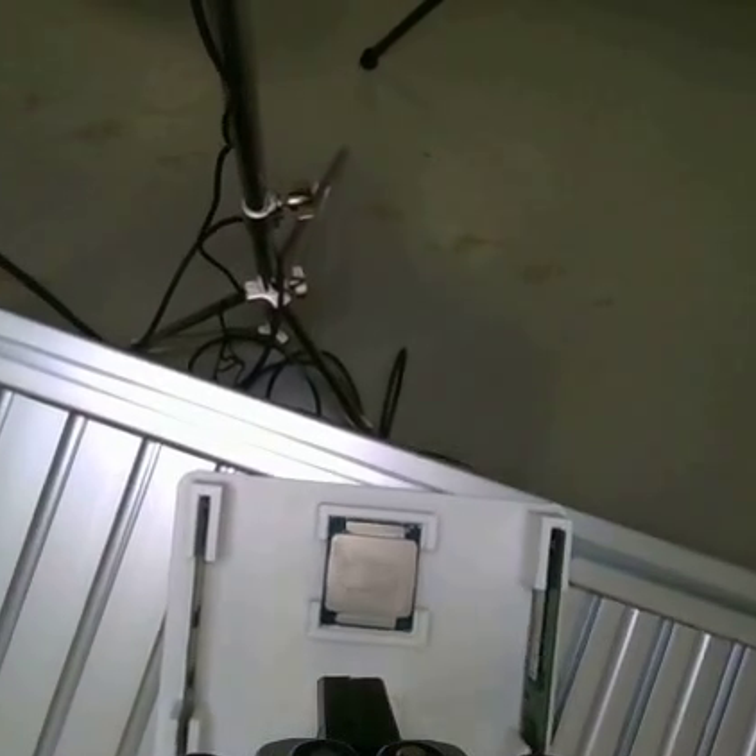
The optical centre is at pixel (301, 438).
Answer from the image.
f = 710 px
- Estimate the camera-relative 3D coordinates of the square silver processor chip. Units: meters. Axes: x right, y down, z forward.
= (0.034, 0.063, 0.339)
